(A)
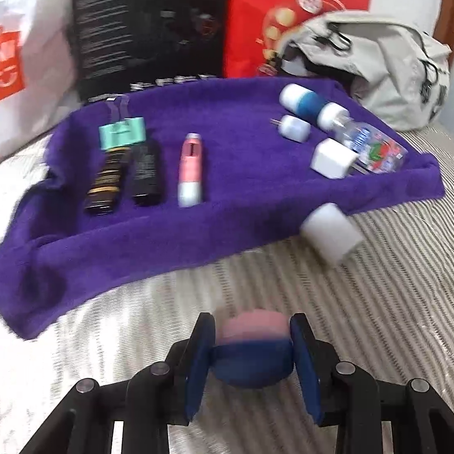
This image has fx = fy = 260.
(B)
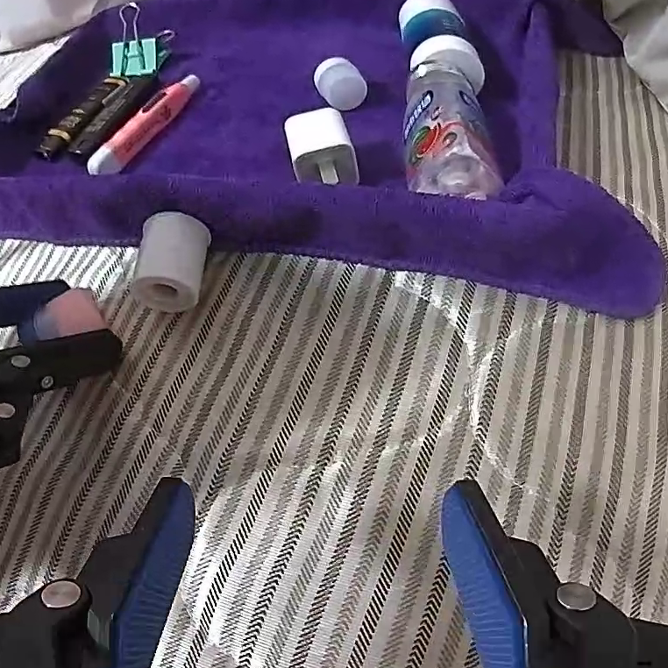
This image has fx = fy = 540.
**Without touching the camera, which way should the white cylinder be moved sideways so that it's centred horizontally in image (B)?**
right

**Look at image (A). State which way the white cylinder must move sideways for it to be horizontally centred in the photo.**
left

